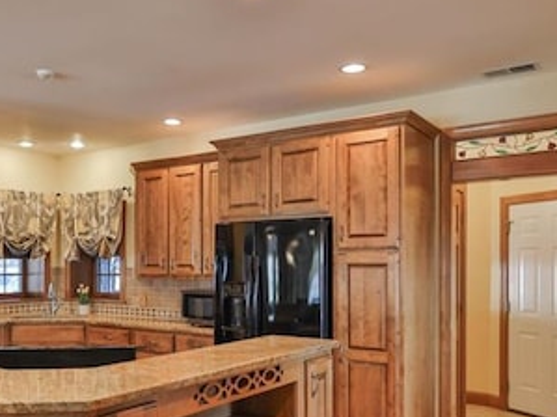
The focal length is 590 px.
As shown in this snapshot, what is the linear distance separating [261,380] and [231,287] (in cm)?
211

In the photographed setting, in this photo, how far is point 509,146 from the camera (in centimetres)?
448

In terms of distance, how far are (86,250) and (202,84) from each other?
9.35 feet

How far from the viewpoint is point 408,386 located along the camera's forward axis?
4.11m

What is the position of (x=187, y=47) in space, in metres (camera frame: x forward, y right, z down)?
(3.45, -0.54, -0.91)

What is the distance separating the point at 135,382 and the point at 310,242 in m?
2.51

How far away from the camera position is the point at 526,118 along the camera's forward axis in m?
4.37

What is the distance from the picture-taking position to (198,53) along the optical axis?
11.6ft

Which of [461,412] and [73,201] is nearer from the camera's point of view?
[461,412]

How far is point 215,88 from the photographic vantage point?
4.29 m

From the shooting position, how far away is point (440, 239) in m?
4.64

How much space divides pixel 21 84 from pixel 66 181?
280 cm

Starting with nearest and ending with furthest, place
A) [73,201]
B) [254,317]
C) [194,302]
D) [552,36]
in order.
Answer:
[552,36], [254,317], [194,302], [73,201]

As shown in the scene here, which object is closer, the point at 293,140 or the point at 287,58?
the point at 287,58

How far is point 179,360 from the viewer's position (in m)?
2.34

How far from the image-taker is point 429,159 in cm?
457

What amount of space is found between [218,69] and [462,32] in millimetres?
1410

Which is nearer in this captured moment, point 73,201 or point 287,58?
point 287,58

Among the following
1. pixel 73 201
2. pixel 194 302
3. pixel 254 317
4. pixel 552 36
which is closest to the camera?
pixel 552 36

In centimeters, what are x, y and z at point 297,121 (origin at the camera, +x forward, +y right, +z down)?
(521, 13, -72)

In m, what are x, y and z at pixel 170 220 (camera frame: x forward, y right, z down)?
(5.53, -1.03, 0.12)

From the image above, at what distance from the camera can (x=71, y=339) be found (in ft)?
18.3

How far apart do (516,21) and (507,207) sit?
3.27 m
